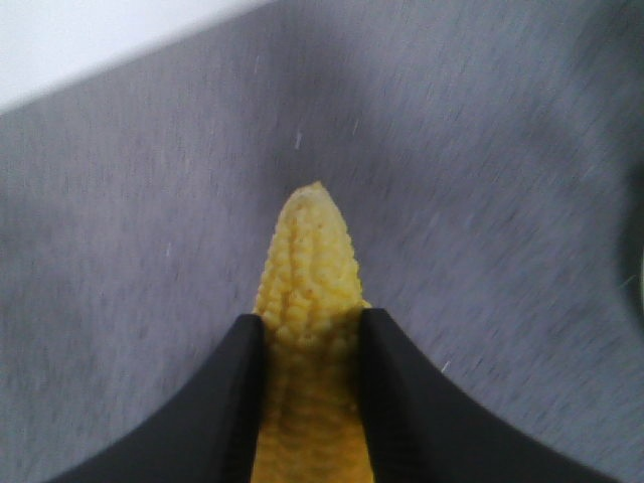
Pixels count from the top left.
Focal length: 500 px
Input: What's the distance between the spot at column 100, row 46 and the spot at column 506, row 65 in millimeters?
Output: ~365 millimeters
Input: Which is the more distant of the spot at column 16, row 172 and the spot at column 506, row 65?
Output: The spot at column 16, row 172
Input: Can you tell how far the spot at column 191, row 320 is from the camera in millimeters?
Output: ~392 millimeters
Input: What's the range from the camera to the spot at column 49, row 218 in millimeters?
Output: ~450 millimeters
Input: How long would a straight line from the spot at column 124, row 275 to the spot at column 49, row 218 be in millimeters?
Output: ~98 millimeters
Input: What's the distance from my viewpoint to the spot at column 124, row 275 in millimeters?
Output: ~418 millimeters
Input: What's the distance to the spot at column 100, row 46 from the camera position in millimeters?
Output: ~471 millimeters
